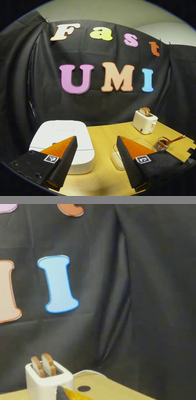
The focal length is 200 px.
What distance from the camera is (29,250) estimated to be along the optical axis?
2.783ft

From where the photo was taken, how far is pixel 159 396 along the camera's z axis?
1.000m

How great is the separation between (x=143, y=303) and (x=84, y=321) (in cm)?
39.5

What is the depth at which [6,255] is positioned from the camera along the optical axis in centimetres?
77.7

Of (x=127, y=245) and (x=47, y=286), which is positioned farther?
(x=127, y=245)

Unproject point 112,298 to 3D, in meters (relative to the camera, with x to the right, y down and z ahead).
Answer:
(0.079, -0.020, 1.063)

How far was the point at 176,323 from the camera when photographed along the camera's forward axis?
0.995m

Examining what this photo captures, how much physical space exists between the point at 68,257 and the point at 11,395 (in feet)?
2.513

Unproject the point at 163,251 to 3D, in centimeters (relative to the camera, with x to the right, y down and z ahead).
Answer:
(39.4, -30.8, 104.0)

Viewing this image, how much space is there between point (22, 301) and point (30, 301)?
1.34 inches

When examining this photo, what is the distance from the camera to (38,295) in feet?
2.789

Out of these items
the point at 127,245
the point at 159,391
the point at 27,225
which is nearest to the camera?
the point at 27,225

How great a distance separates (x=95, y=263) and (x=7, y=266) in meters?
0.467

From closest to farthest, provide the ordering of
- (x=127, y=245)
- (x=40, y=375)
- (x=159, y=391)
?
(x=40, y=375) → (x=159, y=391) → (x=127, y=245)

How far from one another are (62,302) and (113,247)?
1.652 feet

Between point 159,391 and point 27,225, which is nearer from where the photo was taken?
point 27,225

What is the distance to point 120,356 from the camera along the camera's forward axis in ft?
3.490

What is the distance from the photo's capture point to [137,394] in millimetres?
673

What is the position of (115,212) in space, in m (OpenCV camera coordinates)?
(0.179, -0.667, 1.213)

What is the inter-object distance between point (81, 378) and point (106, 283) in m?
0.544

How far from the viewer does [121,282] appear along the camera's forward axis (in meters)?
1.111

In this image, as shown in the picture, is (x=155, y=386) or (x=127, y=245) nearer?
(x=155, y=386)

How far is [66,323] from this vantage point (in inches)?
35.43
